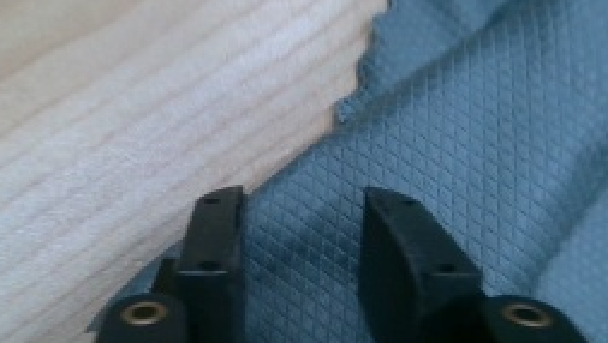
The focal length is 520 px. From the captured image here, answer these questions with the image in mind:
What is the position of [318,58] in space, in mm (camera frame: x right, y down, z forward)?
(3, -30, 141)

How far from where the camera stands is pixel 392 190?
10.9cm

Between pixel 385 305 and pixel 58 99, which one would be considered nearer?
pixel 385 305

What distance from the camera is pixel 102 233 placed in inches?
4.55

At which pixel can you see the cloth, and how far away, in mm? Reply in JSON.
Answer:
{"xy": [539, 130], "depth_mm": 121}

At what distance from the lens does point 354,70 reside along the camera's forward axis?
0.142 metres

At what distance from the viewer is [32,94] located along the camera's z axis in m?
0.124

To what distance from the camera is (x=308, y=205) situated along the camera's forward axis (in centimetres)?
10.4

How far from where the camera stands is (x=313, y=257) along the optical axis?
3.99 inches

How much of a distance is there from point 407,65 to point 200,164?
0.192 ft

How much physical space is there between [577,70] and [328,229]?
0.072m

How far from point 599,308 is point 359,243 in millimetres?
59

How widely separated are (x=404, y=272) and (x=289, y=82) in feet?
0.239

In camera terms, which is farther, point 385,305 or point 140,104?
point 140,104

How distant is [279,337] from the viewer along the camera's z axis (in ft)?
0.314

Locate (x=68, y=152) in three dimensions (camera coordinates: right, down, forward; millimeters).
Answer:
(-57, -5, 121)

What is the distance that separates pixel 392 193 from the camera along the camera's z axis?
0.099m

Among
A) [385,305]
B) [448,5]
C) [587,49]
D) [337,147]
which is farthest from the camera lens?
[448,5]
